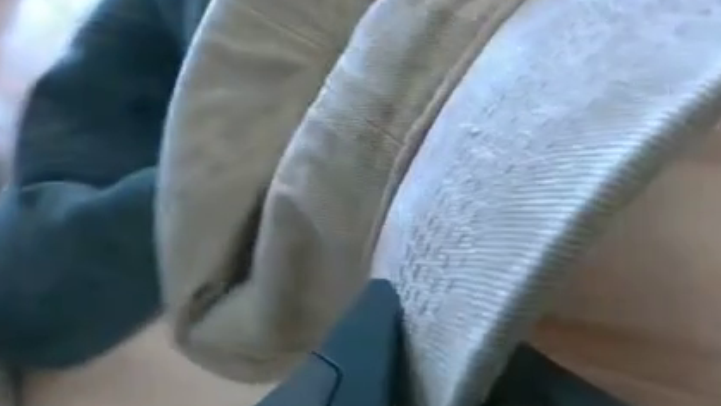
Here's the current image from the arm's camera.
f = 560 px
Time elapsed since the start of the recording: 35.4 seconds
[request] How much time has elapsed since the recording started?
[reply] The elapsed time is 35.4 seconds.
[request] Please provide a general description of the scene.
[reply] The photo is a blurry close-up of several fabric items on a light brown surface. A pale grey textured piece with a ribbed edge curves across the right side, beside folded beige fabric, with dark blue-green fabric on the left. Dark gripper parts are visible at the bottom edge.
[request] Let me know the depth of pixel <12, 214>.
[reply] 28.5 cm
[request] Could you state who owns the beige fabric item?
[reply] The photo cannot show this.
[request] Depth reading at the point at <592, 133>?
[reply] 7.0 cm
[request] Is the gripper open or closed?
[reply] Partly open, with pale fabric between its fingers.
